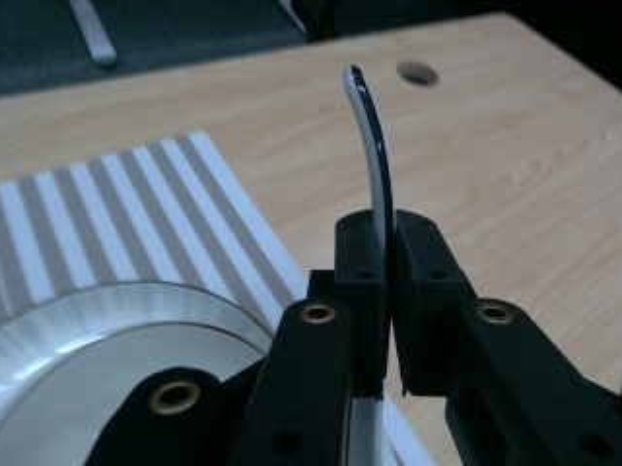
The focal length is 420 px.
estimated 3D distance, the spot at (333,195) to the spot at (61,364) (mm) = 219
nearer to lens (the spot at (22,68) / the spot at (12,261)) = spot at (12,261)
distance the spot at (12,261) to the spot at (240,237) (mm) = 137
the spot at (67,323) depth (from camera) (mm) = 229
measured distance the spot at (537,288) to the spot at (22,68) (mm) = 1508
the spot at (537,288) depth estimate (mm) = 306
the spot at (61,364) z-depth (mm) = 170
